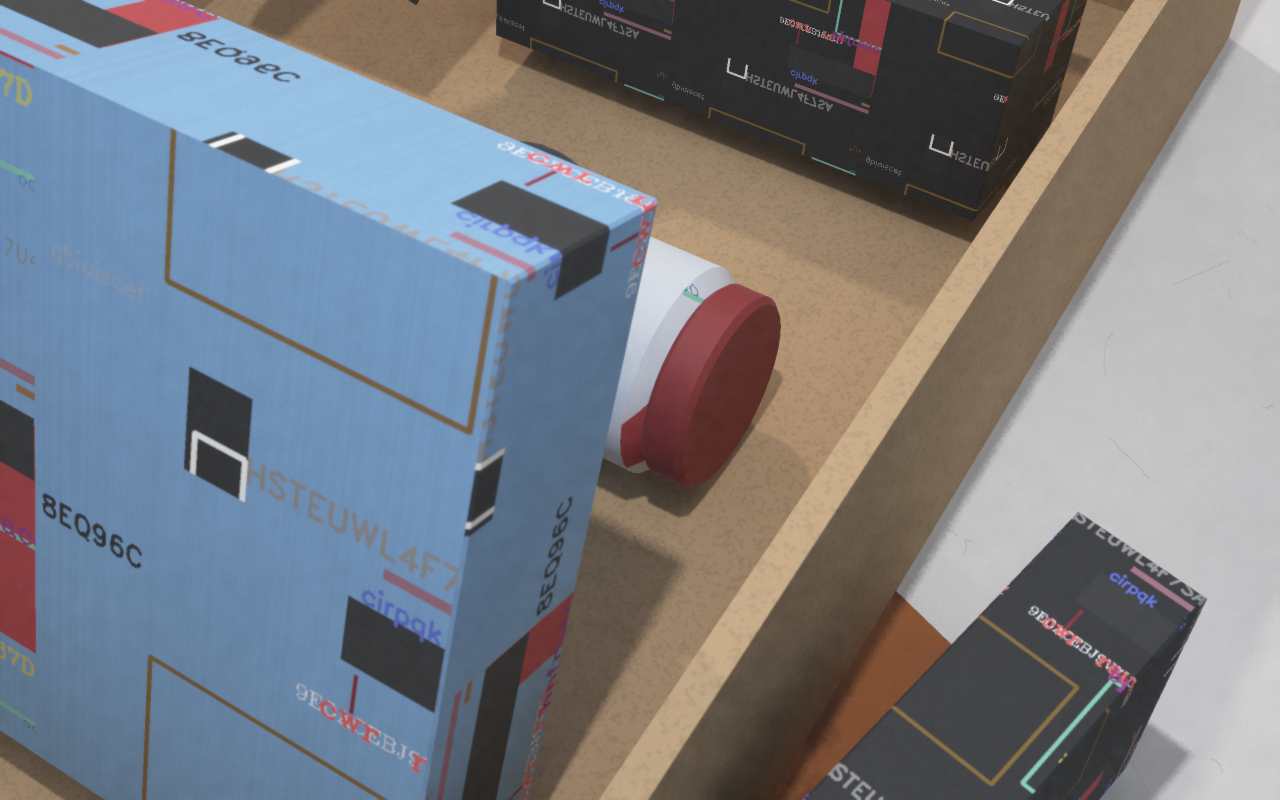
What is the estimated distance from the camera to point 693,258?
0.51 metres

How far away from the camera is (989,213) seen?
60.8 cm

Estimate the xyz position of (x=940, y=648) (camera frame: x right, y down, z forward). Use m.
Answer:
(0.093, 0.077, 0.495)

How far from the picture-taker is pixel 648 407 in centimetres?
48.9

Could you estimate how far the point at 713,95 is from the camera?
2.011ft

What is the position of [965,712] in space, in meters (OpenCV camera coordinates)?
(0.077, 0.074, 0.376)

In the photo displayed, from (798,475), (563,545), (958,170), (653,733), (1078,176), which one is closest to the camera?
(653,733)

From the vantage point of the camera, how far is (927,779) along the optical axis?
0.37 meters

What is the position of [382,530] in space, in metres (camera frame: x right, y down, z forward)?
(-0.056, 0.029, 0.348)

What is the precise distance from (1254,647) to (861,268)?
19.3 cm

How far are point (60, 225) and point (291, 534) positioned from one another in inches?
3.48

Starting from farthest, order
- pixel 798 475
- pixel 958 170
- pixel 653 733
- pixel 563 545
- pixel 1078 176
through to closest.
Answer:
pixel 958 170, pixel 798 475, pixel 1078 176, pixel 563 545, pixel 653 733

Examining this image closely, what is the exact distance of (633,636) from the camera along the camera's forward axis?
1.638ft

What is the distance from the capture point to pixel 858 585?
450mm

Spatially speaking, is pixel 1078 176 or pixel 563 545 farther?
pixel 1078 176

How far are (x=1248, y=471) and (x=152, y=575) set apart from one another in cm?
35.4

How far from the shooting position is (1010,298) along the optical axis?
0.47 m

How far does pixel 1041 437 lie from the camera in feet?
1.79

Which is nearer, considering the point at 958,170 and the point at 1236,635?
the point at 1236,635

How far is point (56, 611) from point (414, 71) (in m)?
0.32

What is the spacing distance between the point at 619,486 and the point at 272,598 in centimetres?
17.9
